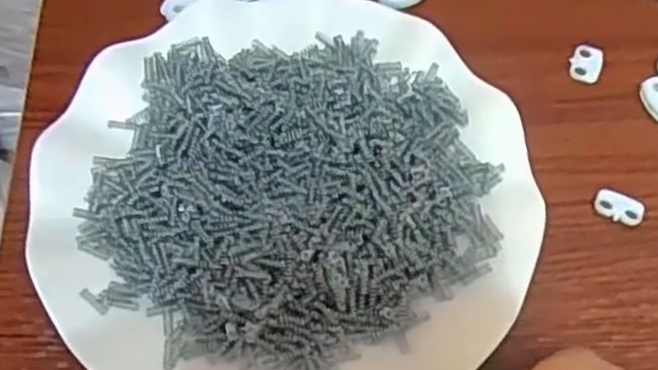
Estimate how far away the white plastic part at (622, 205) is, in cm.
31.1
